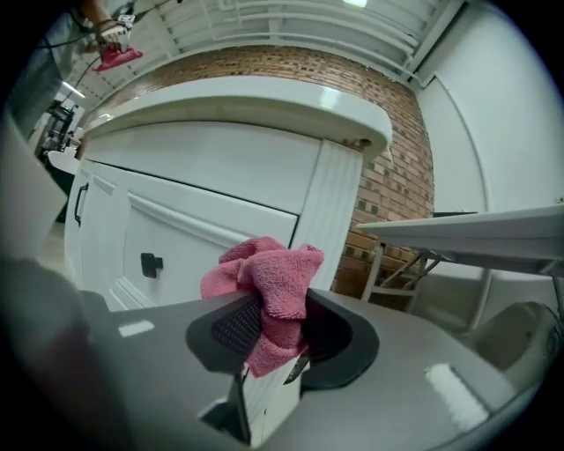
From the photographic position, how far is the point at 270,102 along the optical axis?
10.5cm

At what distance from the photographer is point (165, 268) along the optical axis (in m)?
0.13

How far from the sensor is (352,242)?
0.60m

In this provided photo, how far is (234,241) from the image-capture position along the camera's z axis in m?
0.12

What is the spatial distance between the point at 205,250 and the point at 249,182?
0.09 metres

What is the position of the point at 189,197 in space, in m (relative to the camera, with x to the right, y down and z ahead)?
(-0.105, -0.029, 0.129)

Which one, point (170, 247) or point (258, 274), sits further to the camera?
point (170, 247)

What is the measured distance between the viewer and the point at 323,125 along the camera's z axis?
4.55 inches

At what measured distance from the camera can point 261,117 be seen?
12.6 cm

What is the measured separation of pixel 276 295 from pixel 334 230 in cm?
8.0

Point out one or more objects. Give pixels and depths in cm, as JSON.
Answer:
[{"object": "pink cloth", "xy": [270, 290], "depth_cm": 8.3}, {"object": "corner post", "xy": [323, 220], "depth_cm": 12.5}]

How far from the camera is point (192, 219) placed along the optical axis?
127 mm

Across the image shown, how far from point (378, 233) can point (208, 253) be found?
0.51 metres

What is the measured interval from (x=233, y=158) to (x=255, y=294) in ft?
0.45

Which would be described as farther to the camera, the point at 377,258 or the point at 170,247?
the point at 377,258

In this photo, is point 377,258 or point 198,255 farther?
point 377,258

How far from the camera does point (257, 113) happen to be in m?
0.12

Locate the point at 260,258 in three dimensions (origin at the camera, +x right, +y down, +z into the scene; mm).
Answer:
(-16, 25, 92)
